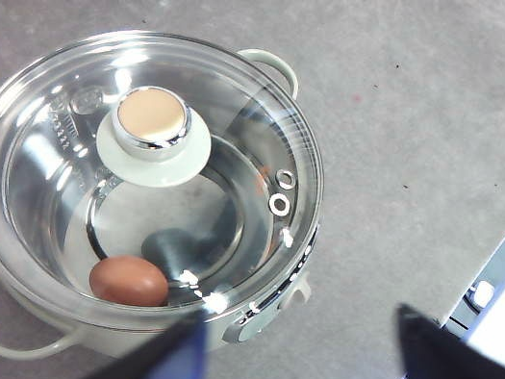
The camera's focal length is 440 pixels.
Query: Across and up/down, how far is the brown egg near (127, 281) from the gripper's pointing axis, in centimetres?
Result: 12.7 cm to the left / 7.5 cm down
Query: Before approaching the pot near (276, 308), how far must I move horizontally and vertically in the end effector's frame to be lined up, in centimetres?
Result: 2.0 cm to the left / 10.5 cm down
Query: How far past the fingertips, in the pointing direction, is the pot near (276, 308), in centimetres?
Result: approx. 18.6 cm
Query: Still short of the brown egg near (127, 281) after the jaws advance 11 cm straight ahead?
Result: yes
